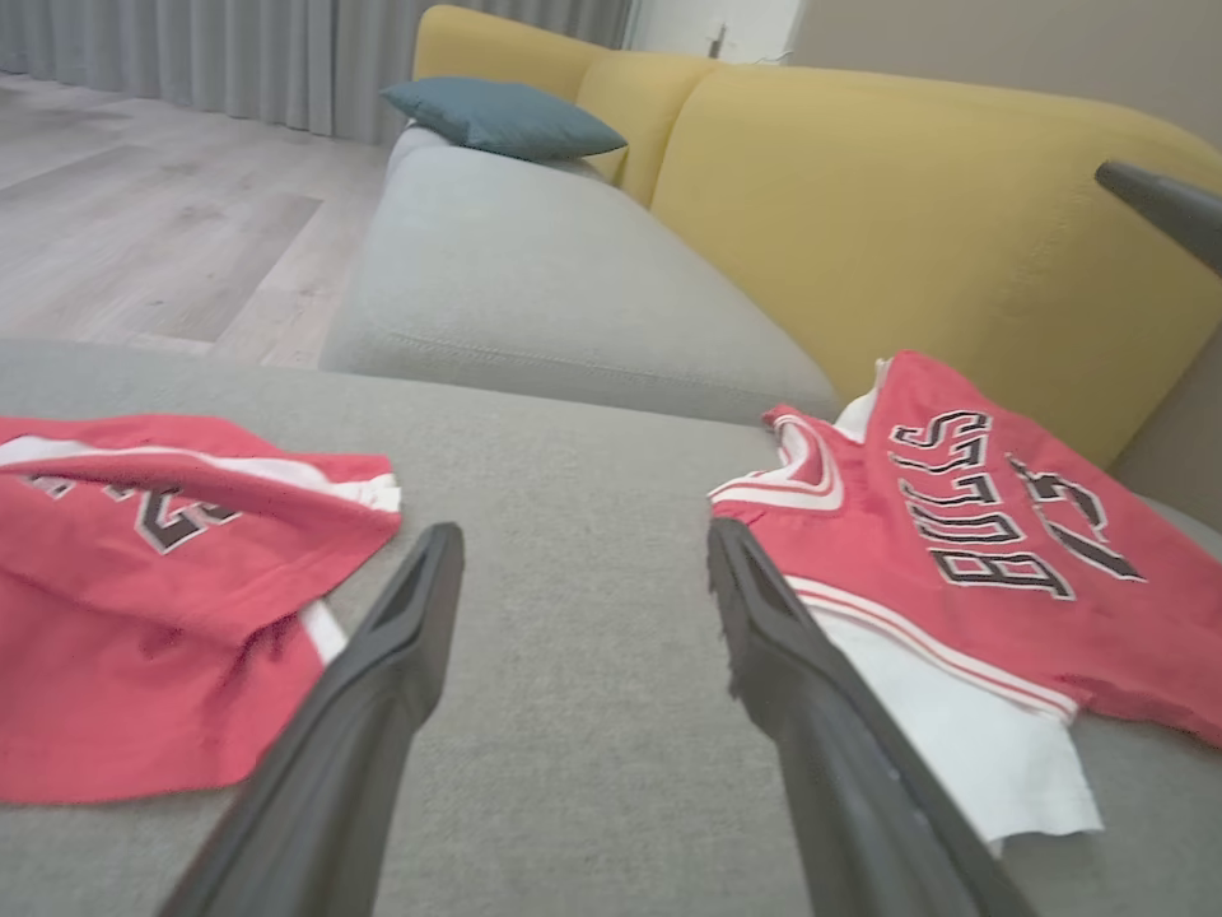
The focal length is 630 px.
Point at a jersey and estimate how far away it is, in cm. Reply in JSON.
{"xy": [52, 632], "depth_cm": 17.5}
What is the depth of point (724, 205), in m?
1.142
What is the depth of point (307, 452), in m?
0.302
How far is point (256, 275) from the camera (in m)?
1.419
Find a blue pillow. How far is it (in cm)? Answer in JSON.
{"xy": [505, 119], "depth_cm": 146.6}
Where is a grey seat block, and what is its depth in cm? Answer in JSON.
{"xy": [527, 288], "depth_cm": 64.5}
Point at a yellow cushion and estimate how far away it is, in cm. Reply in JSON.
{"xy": [890, 199], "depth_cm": 72.7}
